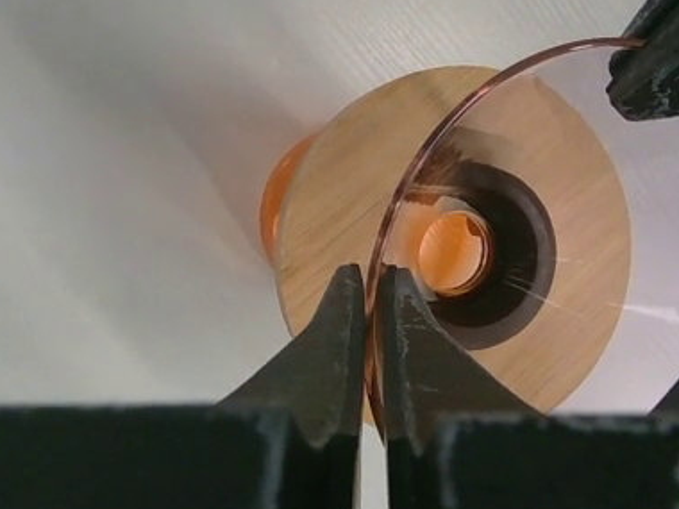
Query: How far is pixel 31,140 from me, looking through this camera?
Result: 31.5 cm.
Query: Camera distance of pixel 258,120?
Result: I'd say 33.6 cm.
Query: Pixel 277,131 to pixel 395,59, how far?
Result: ~7.2 cm
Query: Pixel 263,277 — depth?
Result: Roughly 34.5 cm from the viewpoint.
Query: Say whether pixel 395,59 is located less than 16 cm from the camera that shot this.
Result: No.
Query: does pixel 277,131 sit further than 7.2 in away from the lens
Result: Yes.
